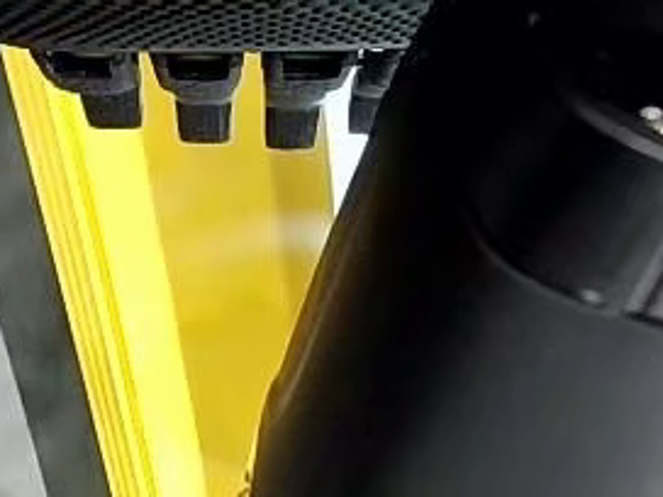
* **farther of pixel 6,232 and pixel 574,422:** Pixel 6,232
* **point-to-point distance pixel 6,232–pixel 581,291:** 857mm
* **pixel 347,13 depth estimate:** 87mm
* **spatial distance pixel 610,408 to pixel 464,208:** 23mm
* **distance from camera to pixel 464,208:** 69mm
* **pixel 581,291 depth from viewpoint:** 67mm
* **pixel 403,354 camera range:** 75mm
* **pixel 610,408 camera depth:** 72mm
